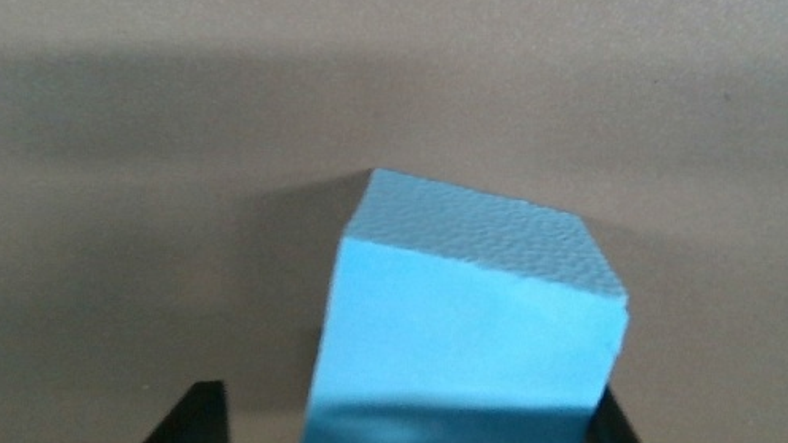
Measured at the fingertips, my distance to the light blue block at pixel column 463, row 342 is 2.0 in.
